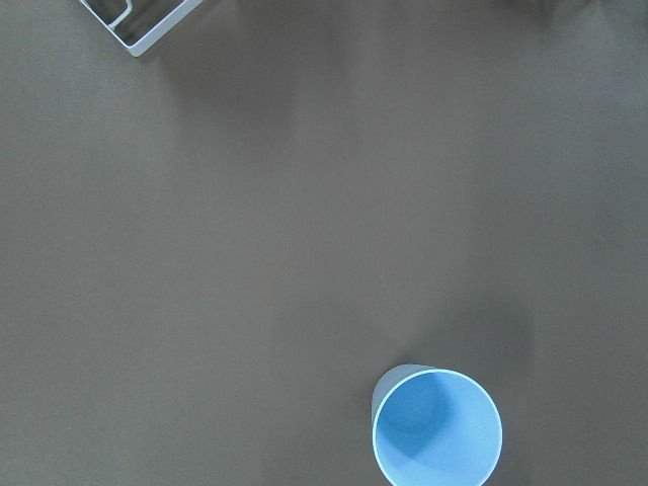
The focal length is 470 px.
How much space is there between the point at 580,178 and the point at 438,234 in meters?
0.125

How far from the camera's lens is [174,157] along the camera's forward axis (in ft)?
1.204

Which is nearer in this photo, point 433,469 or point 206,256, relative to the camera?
point 433,469

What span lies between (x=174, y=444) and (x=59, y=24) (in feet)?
1.113

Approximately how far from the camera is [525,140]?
1.243 ft

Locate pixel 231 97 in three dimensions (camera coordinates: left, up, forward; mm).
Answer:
(74, 117, 373)

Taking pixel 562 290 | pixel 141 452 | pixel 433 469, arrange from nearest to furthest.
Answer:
pixel 433 469 < pixel 141 452 < pixel 562 290

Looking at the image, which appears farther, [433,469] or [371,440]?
[371,440]

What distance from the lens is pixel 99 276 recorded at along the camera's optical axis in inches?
14.03

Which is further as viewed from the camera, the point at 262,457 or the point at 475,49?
the point at 475,49

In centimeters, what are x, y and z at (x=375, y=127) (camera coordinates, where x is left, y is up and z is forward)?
(-4.0, 9.5, 37.5)

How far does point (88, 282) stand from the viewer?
1.166ft

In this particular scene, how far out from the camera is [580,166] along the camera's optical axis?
0.379 metres

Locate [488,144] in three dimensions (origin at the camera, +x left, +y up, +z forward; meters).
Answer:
(-0.131, 0.081, 0.378)

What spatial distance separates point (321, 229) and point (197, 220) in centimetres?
9.5

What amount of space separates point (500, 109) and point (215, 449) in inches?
13.56

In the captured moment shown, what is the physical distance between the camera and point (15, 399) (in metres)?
0.346

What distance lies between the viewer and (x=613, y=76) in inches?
15.22

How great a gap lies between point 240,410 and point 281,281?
100 mm

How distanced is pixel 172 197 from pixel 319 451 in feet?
0.728

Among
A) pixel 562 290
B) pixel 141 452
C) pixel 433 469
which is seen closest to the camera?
pixel 433 469

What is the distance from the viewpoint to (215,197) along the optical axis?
1.199 ft

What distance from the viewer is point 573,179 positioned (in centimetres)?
37.8
